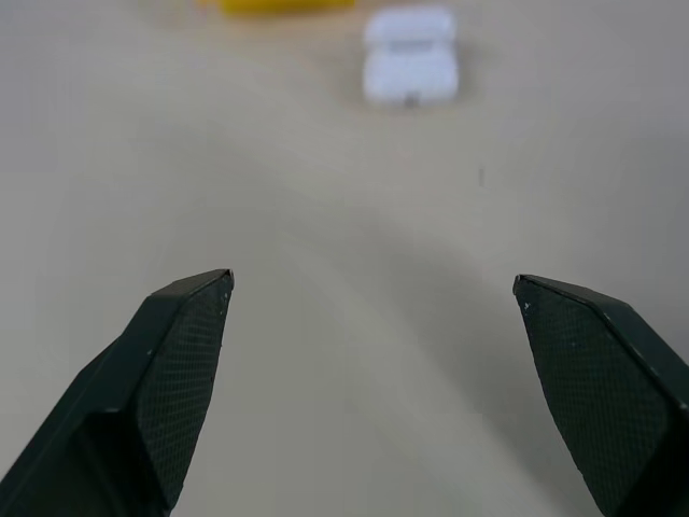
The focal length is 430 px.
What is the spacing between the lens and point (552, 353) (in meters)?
0.086

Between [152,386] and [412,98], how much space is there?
0.237 m

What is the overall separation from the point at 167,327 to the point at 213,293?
2.4 cm

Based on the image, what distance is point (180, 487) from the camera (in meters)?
0.072

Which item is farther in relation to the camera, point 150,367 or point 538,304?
point 538,304

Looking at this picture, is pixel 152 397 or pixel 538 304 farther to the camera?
pixel 538 304

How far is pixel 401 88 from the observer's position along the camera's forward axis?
227 millimetres

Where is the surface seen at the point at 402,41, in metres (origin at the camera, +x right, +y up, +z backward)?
(0.032, 0.118, -0.228)

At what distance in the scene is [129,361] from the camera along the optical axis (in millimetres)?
62

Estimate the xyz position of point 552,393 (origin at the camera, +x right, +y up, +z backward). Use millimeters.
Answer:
(43, -27, -85)

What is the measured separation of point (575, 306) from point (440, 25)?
0.651 feet

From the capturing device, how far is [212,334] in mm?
89

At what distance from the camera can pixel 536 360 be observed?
0.094 m

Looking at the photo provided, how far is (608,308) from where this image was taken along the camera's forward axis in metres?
0.072

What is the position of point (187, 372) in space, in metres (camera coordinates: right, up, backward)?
(-0.027, -0.020, -0.074)

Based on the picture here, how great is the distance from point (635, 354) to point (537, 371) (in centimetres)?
3.3

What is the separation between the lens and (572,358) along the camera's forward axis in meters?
0.078

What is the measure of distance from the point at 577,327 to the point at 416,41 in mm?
199

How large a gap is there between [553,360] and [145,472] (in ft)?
0.249

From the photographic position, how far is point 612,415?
0.067 m
